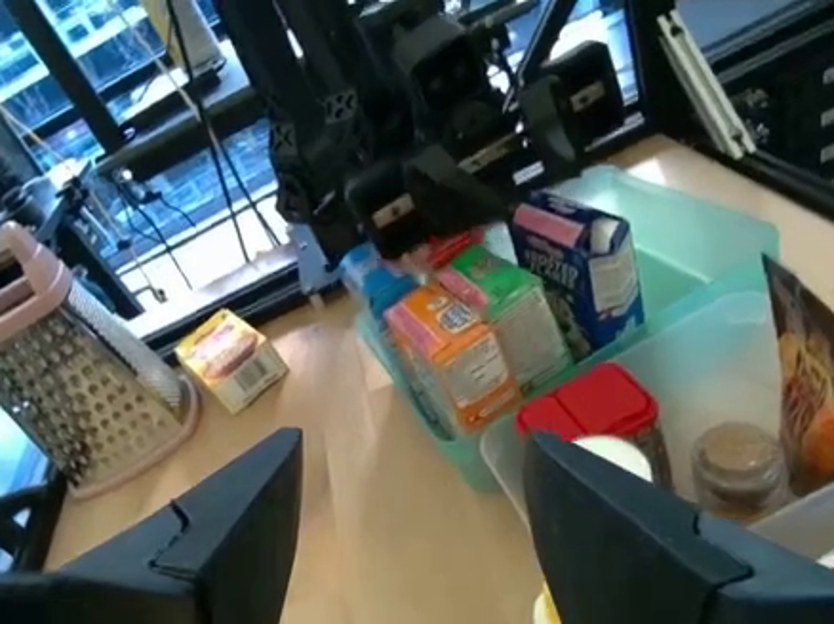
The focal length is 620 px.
1. Should the camera swing right or left to carry the red lid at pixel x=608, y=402 away from the centre of the view?
(A) right
(B) left
(B)
2. A tool is carried from the brown packet at pixel x=829, y=362 straight over to the red lid. Does it head left or right in the picture?
(A) right
(B) left
(B)
